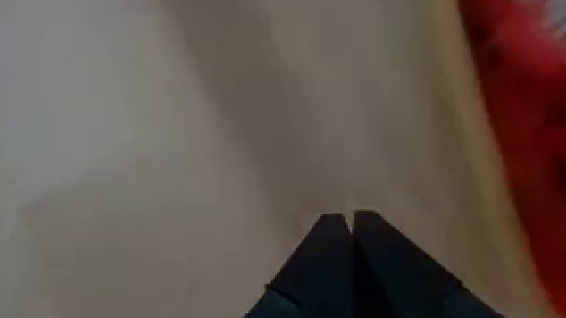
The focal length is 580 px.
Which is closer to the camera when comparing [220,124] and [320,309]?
[320,309]

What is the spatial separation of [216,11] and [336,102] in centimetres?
5.1

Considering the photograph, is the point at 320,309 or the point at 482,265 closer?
the point at 320,309

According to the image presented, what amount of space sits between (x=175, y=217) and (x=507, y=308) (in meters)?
0.112

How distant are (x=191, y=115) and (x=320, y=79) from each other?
4.5 centimetres

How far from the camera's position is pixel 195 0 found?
0.195 meters

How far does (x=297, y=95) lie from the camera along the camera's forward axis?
0.635ft

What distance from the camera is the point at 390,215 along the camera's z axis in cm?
19.1

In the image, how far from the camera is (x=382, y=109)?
0.644 feet

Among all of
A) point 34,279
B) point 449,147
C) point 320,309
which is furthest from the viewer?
point 449,147

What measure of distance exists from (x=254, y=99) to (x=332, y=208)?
44mm

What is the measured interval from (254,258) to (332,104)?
5.7 centimetres

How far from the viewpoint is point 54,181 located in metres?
0.181

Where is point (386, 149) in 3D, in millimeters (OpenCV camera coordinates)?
(35, -3, 194)

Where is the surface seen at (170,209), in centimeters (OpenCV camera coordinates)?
(-3.5, 1.6, 18.3)

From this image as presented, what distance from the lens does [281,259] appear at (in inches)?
7.28

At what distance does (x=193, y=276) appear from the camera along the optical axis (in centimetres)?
18.1

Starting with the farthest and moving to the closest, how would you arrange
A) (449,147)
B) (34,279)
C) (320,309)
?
1. (449,147)
2. (34,279)
3. (320,309)

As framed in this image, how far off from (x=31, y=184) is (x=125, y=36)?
0.056 m

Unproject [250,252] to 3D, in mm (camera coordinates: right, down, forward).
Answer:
(-10, 29, 184)

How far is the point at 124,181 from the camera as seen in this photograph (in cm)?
18.3

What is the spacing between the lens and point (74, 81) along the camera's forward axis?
186 mm
